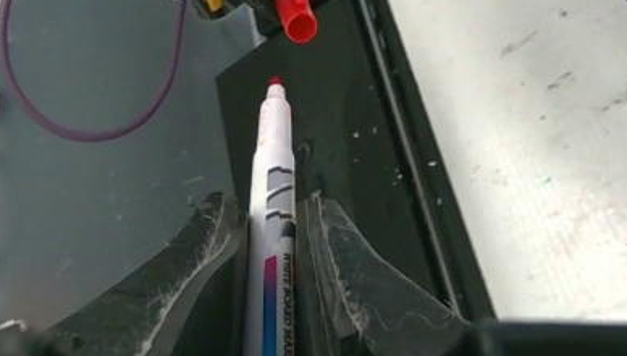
In the real scene, point column 364, row 316 and point column 427, row 114 are separated by 353mm, point to point.
In the real scene, point column 157, row 335 and point column 412, row 46 are separated by 389mm, point to point.
In the real scene, point column 597, row 269 and point column 618, row 143 are separated by 62mm, point to point.
Looking through the camera, point column 412, row 46 is about 442mm away.
Point column 474, row 316 appears at a camera distance of 380mm.
Point column 364, row 316 appears at a camera distance of 81mm.
The distance from the camera to point column 427, row 114 is 425mm.
Seen from the camera, point column 157, row 335 lies at a depth of 75mm.
